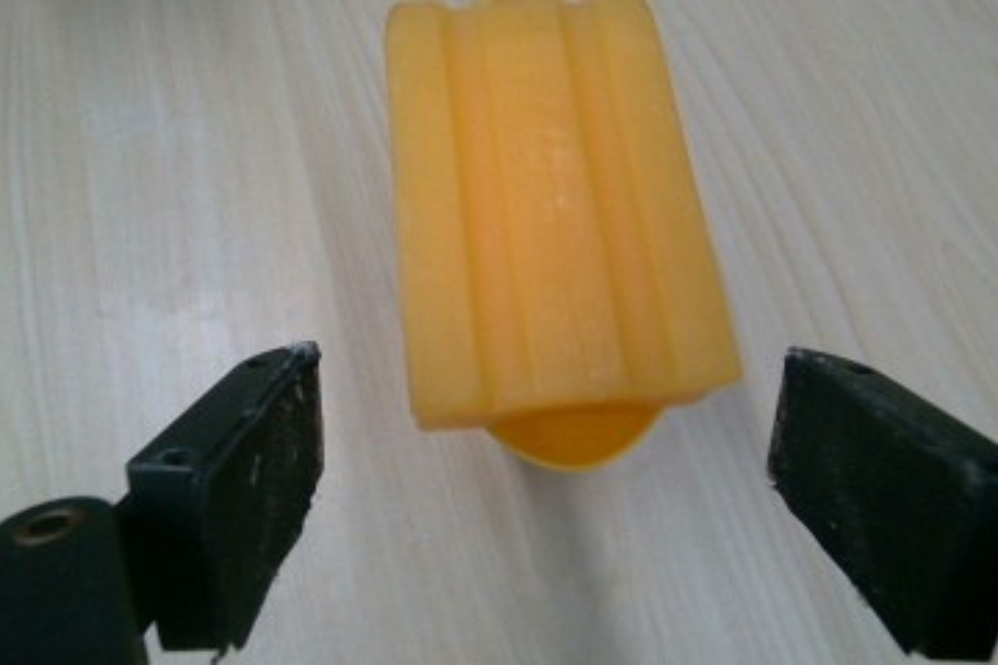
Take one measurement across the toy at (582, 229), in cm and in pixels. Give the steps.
Actual size ~ 6.9 cm
Opposite edges: (401, 243), (702, 220)
Size in the image = sqrt((702 - 401)**2 + (243 - 220)**2) = 302 px
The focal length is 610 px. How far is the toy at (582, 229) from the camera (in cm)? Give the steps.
Depth = focal length * actual size / size in the image = 610 * 6.9 / 302 = 13.9 cm
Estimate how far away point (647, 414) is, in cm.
15.1
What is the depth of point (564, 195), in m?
0.14
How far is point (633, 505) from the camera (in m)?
0.20
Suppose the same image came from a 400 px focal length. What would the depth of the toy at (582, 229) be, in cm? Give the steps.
Depth = focal length * actual size / size in the image = 400 * 6.9 / 302 = 9.1 cm
